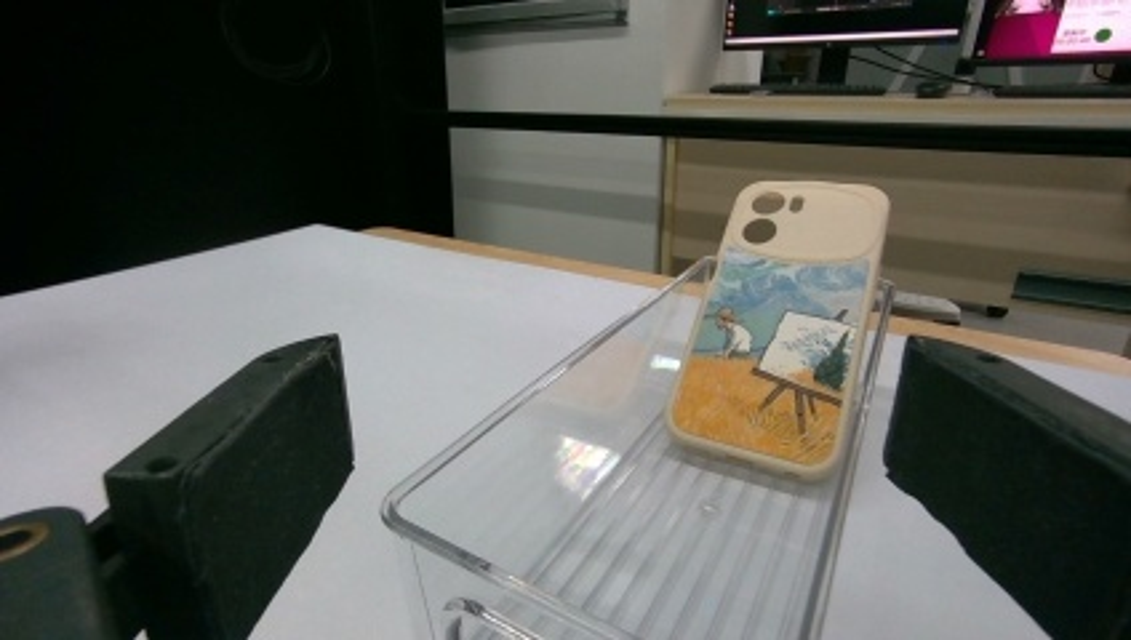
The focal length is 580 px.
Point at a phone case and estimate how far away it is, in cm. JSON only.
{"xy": [758, 406], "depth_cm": 26.7}
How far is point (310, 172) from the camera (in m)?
1.569
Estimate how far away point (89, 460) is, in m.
0.278
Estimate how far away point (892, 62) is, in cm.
188.2
